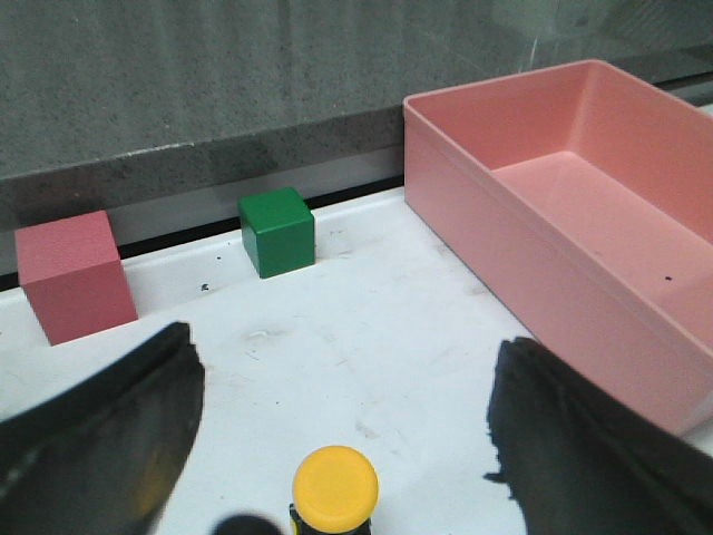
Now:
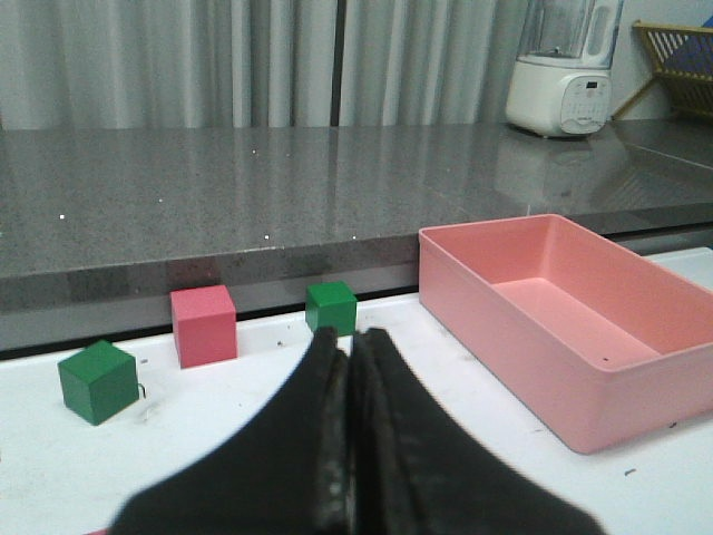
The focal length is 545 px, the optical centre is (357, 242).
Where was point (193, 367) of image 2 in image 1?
[68, 341]
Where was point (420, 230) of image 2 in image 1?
[405, 99]
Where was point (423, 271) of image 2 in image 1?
[410, 159]
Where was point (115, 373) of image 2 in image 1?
out of view
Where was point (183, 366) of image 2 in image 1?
[52, 341]
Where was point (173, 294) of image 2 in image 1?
[18, 236]
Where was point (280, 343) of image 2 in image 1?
[205, 287]
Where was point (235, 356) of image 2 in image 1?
[135, 316]
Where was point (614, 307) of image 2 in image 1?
[673, 193]
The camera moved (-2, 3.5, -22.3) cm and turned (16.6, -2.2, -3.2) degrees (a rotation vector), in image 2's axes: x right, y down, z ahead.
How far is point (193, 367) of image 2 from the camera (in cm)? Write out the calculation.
In image 1: (68, 341)
Lens distortion: small
Corrected for the turn = (68, 341) rotated by (-16.6, 2.2, 3.2) degrees = (58, 496)
Parallax in x = 58 - 193 = -135 px
Pixels from centre = 58 - 357 = -299 px
Depth = (focal length × move right - pixels from centre × move ahead) / parallax = (545 × (-2) - (-299) × (-22.3)) / (-135) = (-1090 - 6667.7) / (-135) = -7757.7 / (-135) = 57.5 cm
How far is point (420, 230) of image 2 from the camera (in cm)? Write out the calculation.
In image 1: (405, 99)
Lens distortion: small
Corrected for the turn = (405, 99) rotated by (-16.6, 2.2, 3.2) degrees = (428, 263)
Parallax in y = 263 - 230 = 33 px
Pixels from centre = 263 - 242 = 21 px
Depth = (focal length × move down - pixels from centre × move ahead) / parallax = (545 × 3.5 - 21 × (-22.3)) / 33 = (1907.5 - (-468.3)) / 33 = 2375.8 / 33 = 72.0 cm
